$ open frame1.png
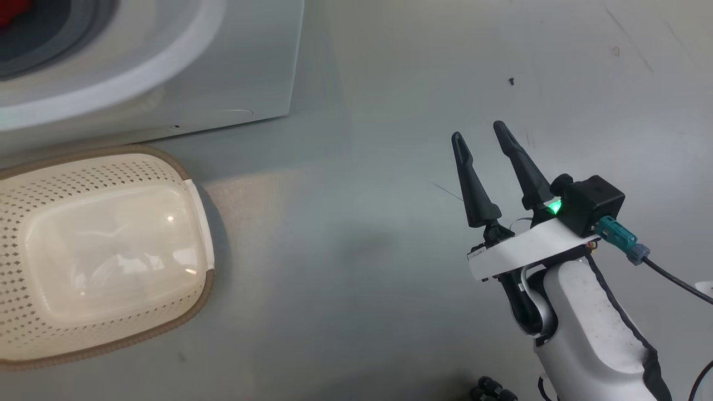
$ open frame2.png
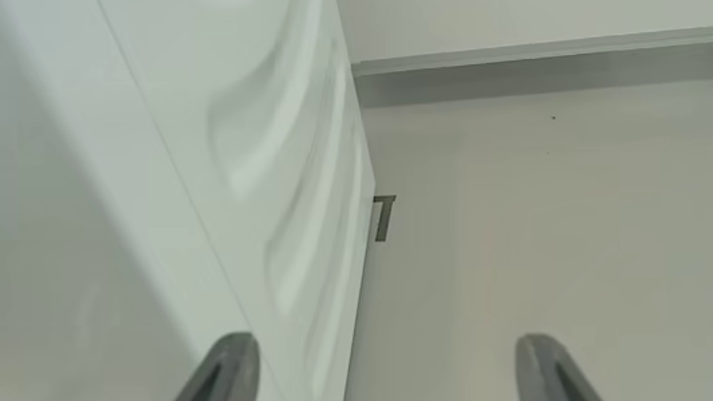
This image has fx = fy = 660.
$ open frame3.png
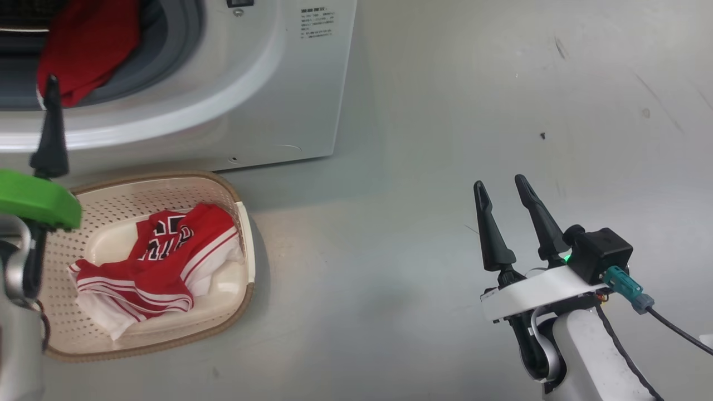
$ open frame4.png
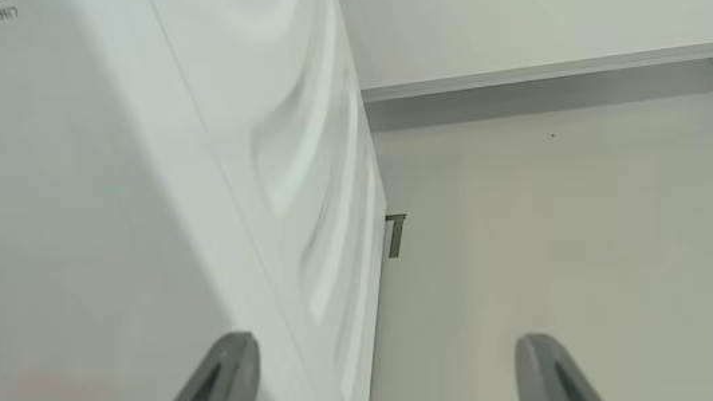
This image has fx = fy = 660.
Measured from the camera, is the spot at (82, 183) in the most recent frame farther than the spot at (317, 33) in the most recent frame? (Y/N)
N.

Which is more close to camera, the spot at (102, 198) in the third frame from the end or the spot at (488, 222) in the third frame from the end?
The spot at (102, 198) in the third frame from the end.

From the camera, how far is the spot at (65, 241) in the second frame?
0.260 metres.

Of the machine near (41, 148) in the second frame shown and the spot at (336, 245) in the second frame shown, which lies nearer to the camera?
The machine near (41, 148) in the second frame shown.

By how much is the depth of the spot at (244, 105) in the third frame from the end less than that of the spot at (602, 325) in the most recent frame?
0.231 metres.

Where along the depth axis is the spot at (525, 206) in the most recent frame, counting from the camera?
0.823 metres.

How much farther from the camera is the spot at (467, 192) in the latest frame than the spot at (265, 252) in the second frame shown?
0.470 metres.

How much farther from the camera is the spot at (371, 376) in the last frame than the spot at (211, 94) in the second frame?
0.287 metres.

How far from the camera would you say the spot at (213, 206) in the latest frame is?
0.316 metres.

